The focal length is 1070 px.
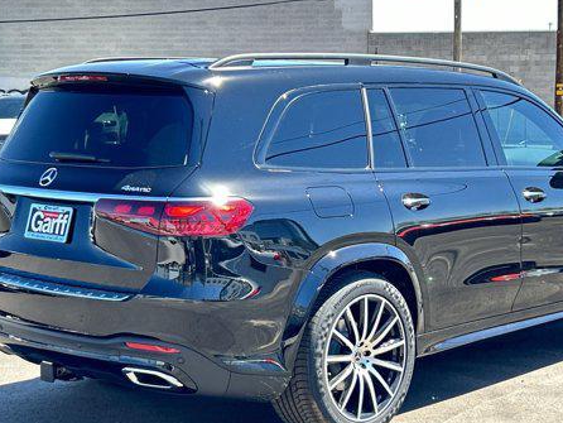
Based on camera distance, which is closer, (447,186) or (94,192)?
(94,192)

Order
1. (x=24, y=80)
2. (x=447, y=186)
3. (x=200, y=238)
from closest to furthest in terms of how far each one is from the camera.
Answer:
1. (x=200, y=238)
2. (x=447, y=186)
3. (x=24, y=80)

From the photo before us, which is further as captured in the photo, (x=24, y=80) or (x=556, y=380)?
(x=24, y=80)

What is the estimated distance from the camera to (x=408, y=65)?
6031 millimetres

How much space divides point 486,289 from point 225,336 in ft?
6.11

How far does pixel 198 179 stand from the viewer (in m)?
4.64

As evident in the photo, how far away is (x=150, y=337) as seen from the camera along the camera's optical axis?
459 centimetres

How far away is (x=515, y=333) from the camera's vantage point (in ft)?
25.3

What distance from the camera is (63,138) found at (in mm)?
5168

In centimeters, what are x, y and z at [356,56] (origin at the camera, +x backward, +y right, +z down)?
(-562, 39, -81)

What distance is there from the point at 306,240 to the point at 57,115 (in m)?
1.40

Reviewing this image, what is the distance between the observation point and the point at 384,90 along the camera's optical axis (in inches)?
223

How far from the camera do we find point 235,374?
4.70 meters

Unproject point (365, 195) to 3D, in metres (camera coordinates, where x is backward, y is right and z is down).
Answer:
(-5.21, 0.41, -0.08)

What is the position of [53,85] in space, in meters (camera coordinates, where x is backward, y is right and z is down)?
(-5.36, -1.12, -0.62)

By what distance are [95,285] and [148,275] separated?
280 millimetres

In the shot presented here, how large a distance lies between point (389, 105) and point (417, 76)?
0.38 meters

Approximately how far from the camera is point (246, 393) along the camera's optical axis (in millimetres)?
4766

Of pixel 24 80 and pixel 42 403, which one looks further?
pixel 24 80

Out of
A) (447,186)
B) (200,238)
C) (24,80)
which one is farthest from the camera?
(24,80)

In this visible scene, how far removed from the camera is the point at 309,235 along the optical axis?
192 inches

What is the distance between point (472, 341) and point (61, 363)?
7.56 ft

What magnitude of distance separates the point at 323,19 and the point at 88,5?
10126mm
